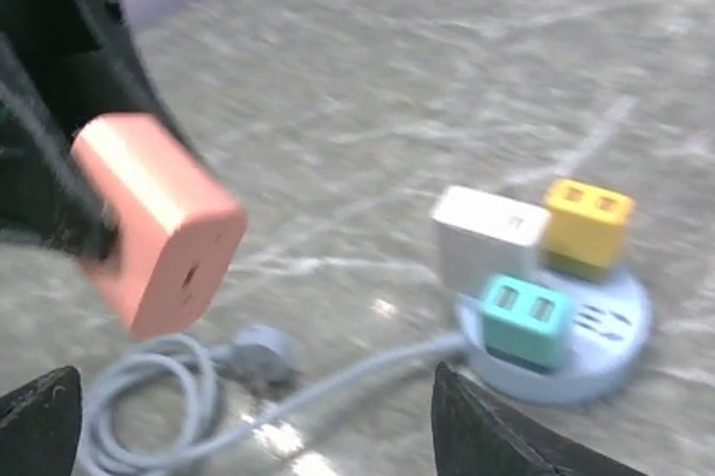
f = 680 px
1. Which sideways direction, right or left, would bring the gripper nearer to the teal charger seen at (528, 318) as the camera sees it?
Right
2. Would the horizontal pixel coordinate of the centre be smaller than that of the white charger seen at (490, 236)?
Yes
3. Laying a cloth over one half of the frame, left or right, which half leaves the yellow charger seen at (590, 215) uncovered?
Left
